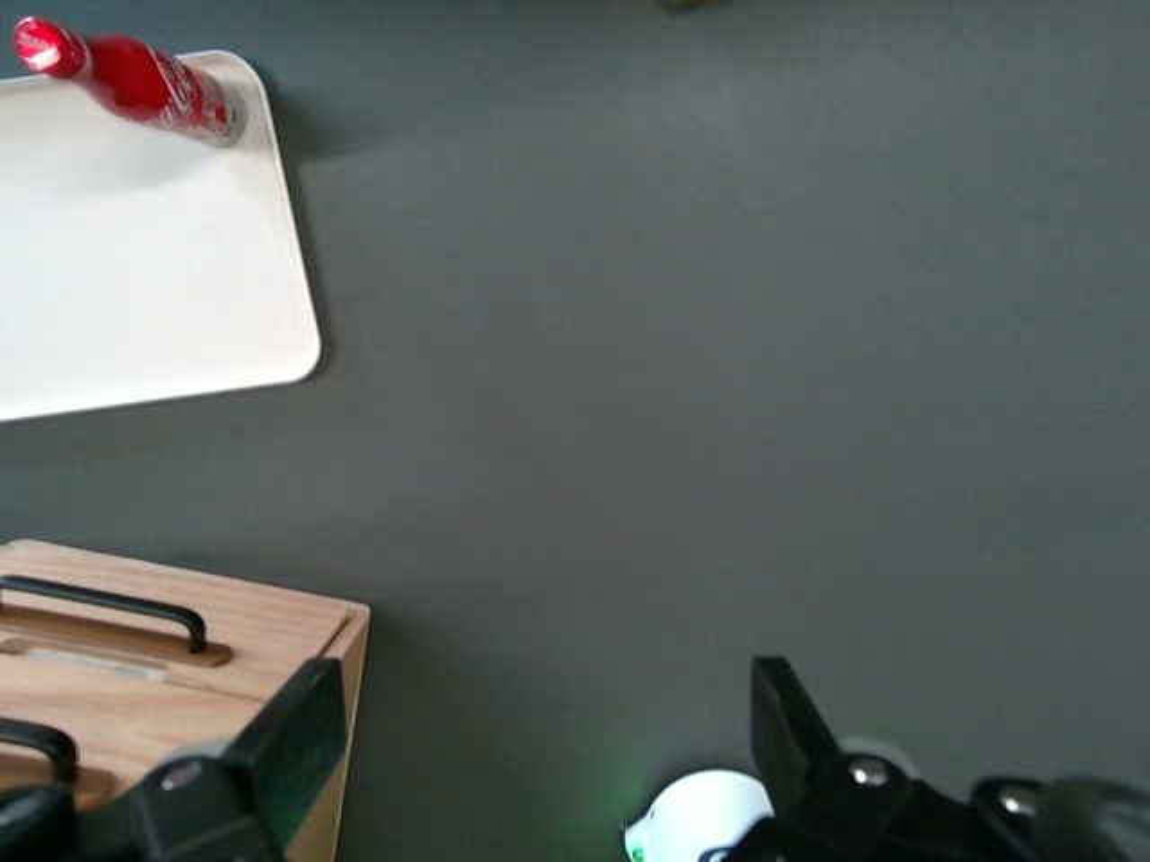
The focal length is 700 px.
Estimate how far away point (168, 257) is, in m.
0.584
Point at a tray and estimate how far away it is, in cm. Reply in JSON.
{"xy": [153, 279], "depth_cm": 58.7}
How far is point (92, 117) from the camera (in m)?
0.558
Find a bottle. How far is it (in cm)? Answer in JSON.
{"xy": [141, 85], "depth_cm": 44.0}
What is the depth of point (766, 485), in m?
0.639
